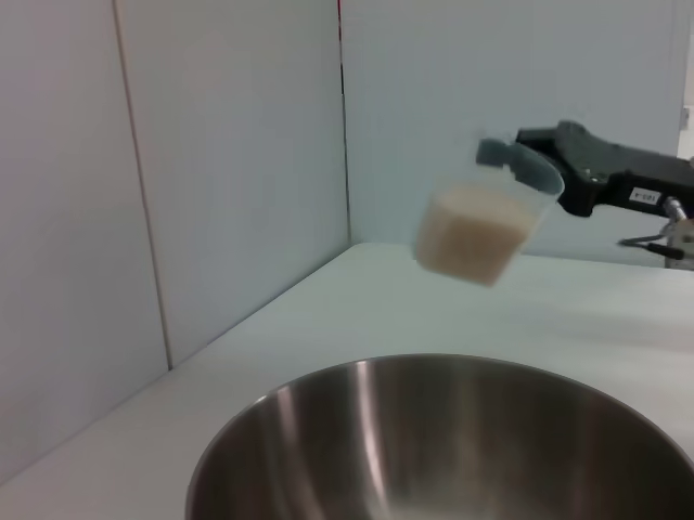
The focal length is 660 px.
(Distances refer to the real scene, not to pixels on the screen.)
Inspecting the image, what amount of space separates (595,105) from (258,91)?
1.245ft

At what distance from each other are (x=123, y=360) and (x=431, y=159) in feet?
1.566

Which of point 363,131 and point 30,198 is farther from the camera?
point 363,131

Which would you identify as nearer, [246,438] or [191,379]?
[246,438]

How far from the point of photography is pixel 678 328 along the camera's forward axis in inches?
24.33

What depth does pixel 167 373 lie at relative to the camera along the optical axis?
581mm

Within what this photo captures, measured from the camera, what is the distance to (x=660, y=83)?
0.720 metres

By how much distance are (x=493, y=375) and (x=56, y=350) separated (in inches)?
11.92

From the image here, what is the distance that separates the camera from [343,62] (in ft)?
2.791

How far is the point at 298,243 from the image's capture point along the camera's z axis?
0.785 m

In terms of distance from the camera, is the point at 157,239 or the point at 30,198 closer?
the point at 30,198

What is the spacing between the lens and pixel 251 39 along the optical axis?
65.9 cm

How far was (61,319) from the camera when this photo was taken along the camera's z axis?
18.66 inches

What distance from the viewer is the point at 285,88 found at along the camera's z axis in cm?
72.6

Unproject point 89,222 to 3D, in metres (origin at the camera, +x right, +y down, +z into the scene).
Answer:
(-0.184, -0.030, 0.489)

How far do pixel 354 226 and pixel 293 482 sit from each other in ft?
1.909

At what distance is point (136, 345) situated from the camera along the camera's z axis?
544mm

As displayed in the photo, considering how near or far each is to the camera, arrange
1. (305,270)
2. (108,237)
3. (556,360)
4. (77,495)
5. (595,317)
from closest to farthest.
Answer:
(77,495)
(108,237)
(556,360)
(595,317)
(305,270)

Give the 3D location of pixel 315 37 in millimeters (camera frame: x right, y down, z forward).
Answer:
(-29, -265, 780)

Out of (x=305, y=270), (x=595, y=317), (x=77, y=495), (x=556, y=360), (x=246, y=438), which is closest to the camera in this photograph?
(x=246, y=438)

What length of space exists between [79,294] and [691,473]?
40.1 centimetres

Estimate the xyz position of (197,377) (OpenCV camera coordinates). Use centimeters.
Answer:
(-12.2, 9.9, 57.2)

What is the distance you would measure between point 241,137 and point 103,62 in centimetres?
18.6
